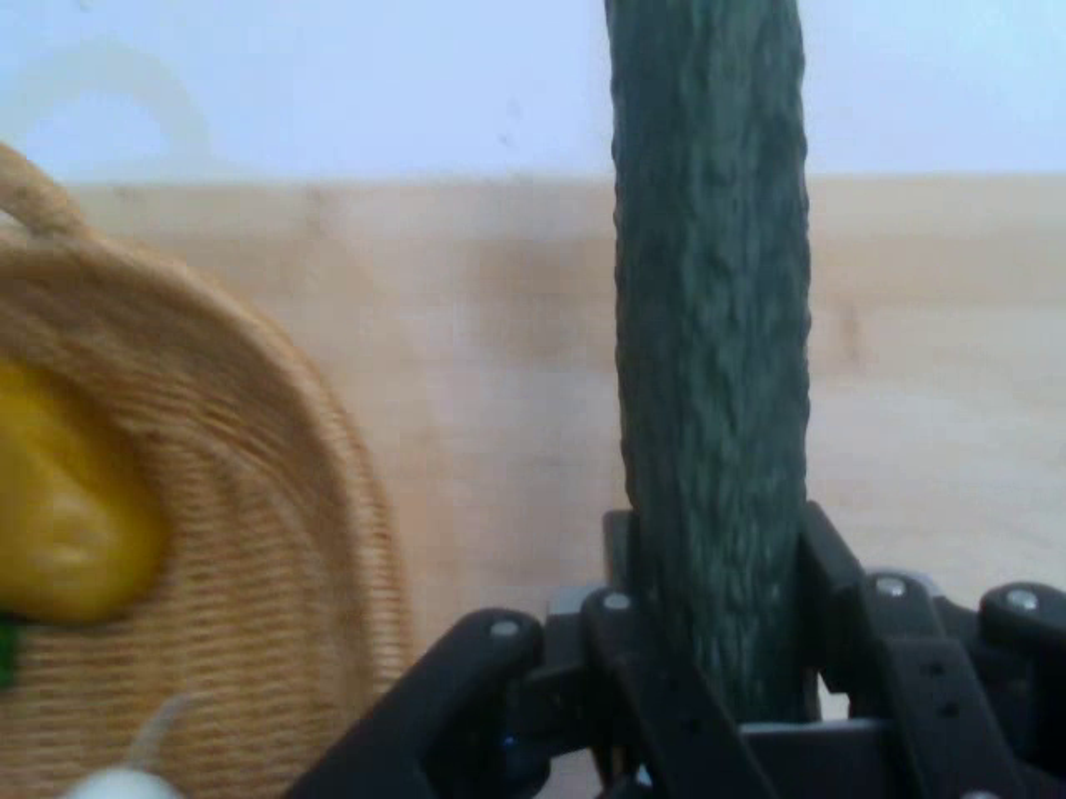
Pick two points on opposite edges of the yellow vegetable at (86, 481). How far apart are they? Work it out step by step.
Actual size ≈ 7.0 cm
Edge pixels: (86, 403), (86, 623)
Size in the image = 623 − 403 = 220 px
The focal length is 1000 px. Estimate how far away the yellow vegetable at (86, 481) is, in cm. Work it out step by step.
Distance = focal length × actual size / size in the image = 1000 × 7.0 / 220 = 31.8 cm
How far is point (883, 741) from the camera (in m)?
0.109
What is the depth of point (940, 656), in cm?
11.2
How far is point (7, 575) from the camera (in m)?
0.301
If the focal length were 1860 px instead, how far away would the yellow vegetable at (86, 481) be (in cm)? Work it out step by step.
Distance = focal length × actual size / size in the image = 1860 × 7.0 / 220 = 59.2 cm
